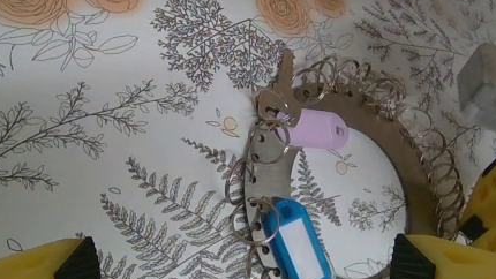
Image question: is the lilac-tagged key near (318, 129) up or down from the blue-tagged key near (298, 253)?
up
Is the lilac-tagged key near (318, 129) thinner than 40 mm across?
yep
